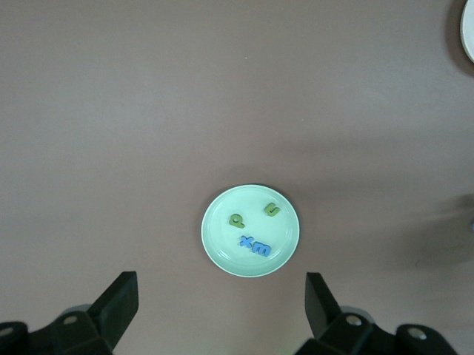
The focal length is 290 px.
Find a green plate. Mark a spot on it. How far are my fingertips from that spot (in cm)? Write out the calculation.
Where the fingertips would meet: pixel (221, 289), depth: about 16.4 cm
Green plate: pixel (215, 237), depth: about 60.6 cm
Ahead = object depth - fingertip depth = 60.6 - 16.4 = 44.2 cm
Right of the fingertips: about -3.9 cm
Down from the fingertips: about 5.7 cm
Straight-line distance = sqrt(ahead^2 + right^2 + down^2) = sqrt(44.2^2 + (-3.9)^2 + 5.7^2) = 44.7 cm
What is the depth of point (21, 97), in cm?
55.2
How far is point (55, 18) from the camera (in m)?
0.525
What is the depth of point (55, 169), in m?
0.580
